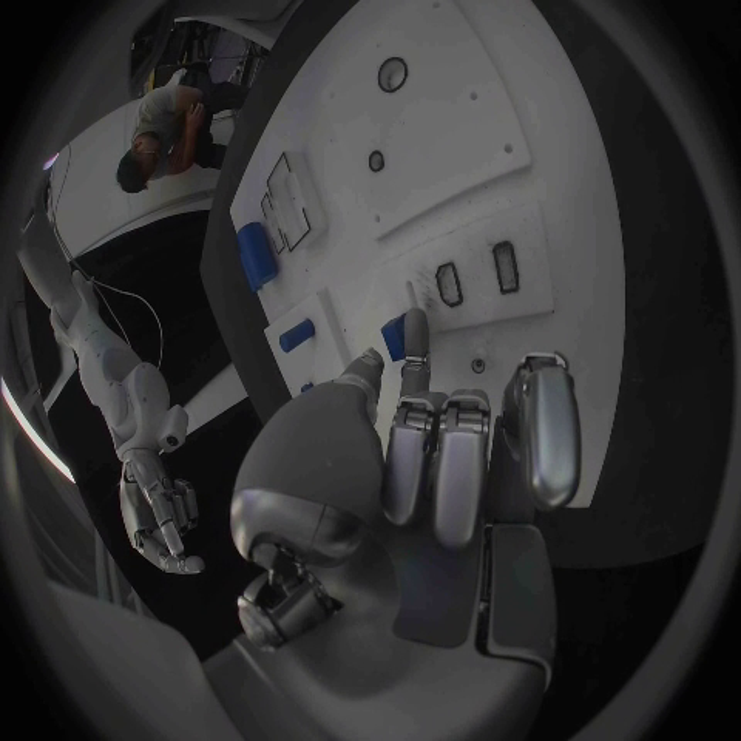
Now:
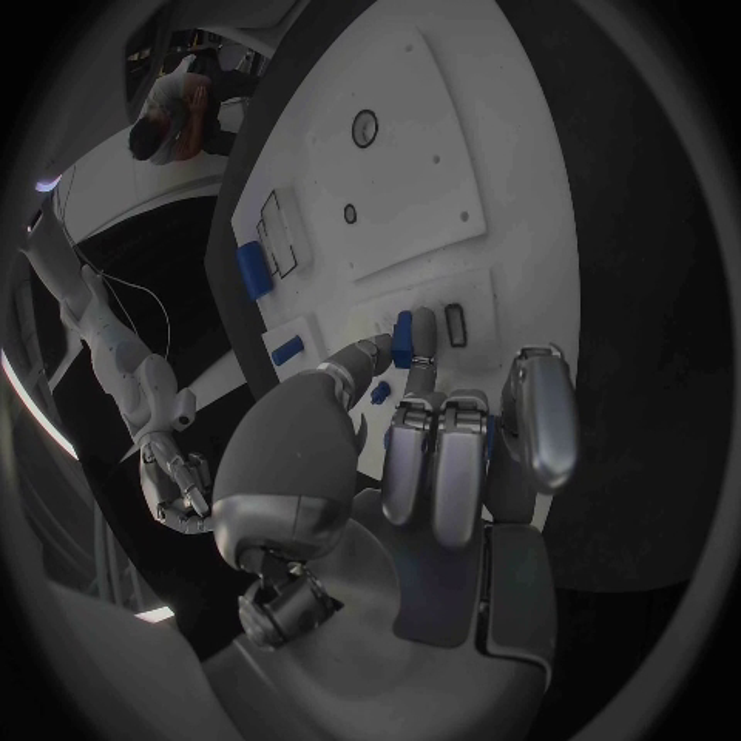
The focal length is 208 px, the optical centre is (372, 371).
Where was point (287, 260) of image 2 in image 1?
[297, 229]
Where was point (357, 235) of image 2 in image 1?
[385, 182]
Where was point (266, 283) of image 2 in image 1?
[270, 266]
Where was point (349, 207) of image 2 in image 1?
[375, 154]
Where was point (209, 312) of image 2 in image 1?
[206, 328]
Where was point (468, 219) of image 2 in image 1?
[512, 151]
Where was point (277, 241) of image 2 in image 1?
[284, 213]
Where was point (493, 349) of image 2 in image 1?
[547, 290]
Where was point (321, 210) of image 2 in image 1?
[338, 169]
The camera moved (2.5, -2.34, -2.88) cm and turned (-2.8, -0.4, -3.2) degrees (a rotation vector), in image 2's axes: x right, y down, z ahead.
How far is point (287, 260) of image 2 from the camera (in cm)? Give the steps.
Match in image 1: (297, 229)
Lens distortion: too large to triangulate
Depth by eye ≈ 17.7 cm
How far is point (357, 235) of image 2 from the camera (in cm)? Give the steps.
Match in image 1: (385, 182)
Lens distortion: too large to triangulate
Depth by eye ≈ 13.6 cm
